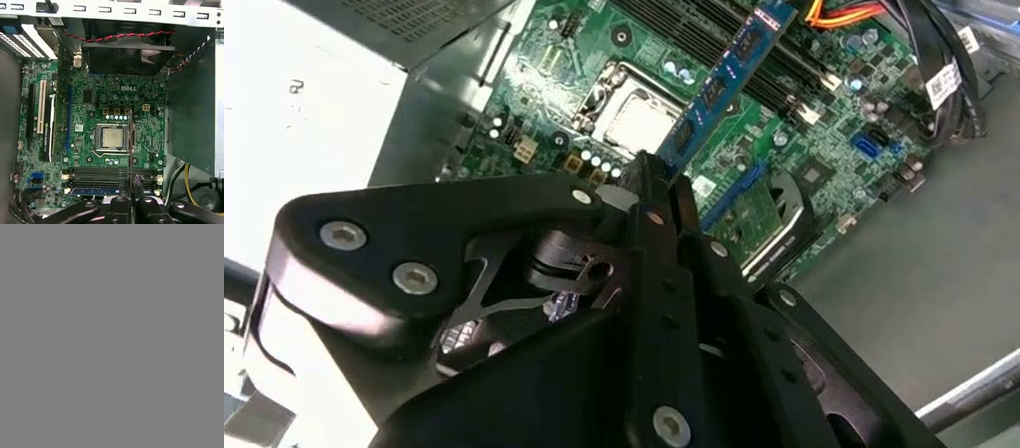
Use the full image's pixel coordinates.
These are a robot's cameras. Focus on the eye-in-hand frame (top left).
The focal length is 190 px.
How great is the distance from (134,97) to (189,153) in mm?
128

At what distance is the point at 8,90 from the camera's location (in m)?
0.286

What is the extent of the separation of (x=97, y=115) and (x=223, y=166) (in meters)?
0.200

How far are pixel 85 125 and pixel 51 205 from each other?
0.465ft

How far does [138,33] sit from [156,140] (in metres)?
0.190

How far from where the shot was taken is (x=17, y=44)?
10.17 inches

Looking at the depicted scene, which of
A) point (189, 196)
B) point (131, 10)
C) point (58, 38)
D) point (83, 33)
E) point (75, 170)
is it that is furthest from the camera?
point (75, 170)

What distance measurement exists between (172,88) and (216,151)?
6.16 inches

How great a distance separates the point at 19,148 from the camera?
0.304 metres

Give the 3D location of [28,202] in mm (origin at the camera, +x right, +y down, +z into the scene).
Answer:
(-124, 134, 273)

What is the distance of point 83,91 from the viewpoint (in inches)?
12.42

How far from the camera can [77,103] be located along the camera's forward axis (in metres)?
0.316

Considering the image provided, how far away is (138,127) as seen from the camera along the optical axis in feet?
1.026

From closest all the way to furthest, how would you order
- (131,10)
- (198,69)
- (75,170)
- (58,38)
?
1. (131,10)
2. (198,69)
3. (58,38)
4. (75,170)

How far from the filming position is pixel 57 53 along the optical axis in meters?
0.250

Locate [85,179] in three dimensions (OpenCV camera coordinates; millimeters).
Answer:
(-42, 110, 303)

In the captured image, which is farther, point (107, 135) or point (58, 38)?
point (107, 135)

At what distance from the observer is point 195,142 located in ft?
0.697

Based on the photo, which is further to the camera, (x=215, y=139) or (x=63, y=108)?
(x=63, y=108)

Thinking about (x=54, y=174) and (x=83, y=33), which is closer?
(x=83, y=33)

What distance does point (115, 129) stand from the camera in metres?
0.306

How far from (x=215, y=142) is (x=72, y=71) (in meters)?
0.244

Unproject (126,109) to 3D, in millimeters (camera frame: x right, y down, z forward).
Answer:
(24, -4, 307)
